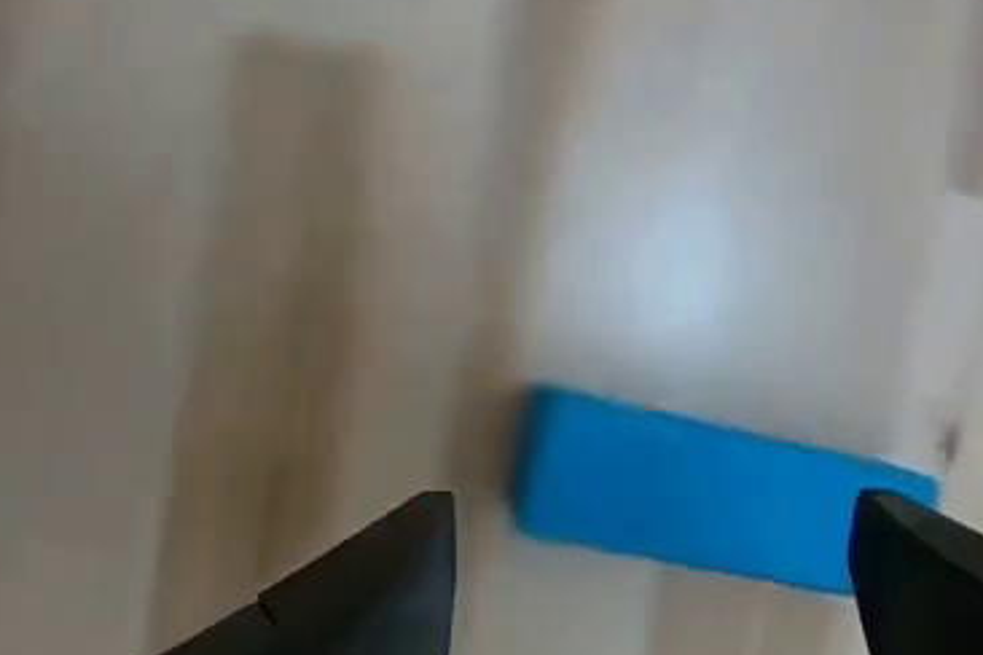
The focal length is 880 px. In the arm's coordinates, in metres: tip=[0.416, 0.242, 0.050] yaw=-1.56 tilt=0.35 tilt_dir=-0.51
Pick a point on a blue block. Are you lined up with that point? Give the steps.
Blue block: pixel (721, 492)
Where the gripper would land: (589, 480)
Error right in the image ≈ 0.024 m
Error up in the image ≈ -0.003 m
Image right, in the arm's axes = (cos(yaw), sin(yaw)) = (cos(-1.56), sin(-1.56)) = (0.011, -1.000)
Image up, in the arm's axes = (-sin(yaw), cos(yaw)) = (1.000, 0.011)
Move = error right × image right + error up × image up = 0.024 × (0.011, -1.000) + (-0.003) × (1.000, 0.011) = (-0.003, -0.024) m
Target = tip + move = (0.416, 0.242) + (-0.003, -0.024) = (0.413, 0.218) m
Distance to move = √((-0.003)² + (-0.024)²) = 0.024 m
Lined up (within 0.02 m)? 0.024 ≥ 0.02, so no
